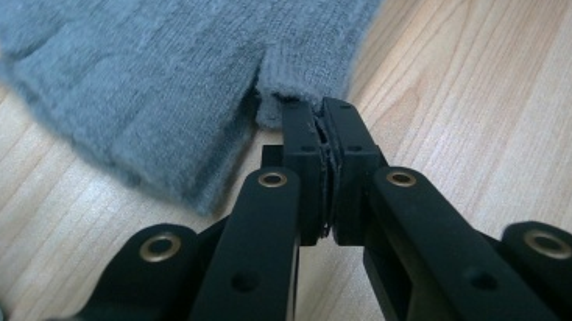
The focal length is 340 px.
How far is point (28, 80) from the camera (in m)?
0.106
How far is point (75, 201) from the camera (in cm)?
11.1
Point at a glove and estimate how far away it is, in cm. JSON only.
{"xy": [145, 33], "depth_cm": 10.6}
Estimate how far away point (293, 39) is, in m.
0.112
